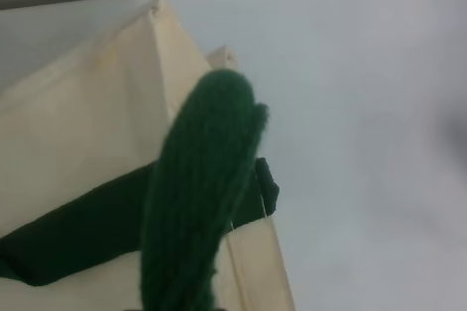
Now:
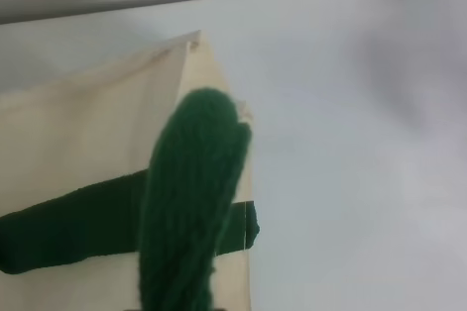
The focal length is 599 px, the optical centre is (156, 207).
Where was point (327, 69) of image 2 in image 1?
[350, 57]
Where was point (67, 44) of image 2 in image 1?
[80, 29]
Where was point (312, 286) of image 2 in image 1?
[331, 283]
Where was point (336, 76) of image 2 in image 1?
[359, 64]
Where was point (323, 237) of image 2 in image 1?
[343, 232]
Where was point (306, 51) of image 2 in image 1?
[328, 37]
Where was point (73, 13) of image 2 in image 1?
out of view
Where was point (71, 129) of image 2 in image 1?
[84, 118]
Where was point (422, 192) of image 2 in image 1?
[446, 186]
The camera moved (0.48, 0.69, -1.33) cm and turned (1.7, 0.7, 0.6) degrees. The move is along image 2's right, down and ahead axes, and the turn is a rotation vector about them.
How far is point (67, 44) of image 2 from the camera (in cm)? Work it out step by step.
Match in image 1: (80, 29)
Lens distortion: small
Corrected for the turn = (80, 29) rotated by (-1.7, -0.7, -0.6) degrees = (71, 49)
Disparity in y = 49 - 44 = 5 px, too small to triangulate
Depth by eye ≈ 45.5 cm
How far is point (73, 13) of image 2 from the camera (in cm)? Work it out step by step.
Match in image 1: out of view, so can't triangulate
Depth by eye ≈ 49.0 cm
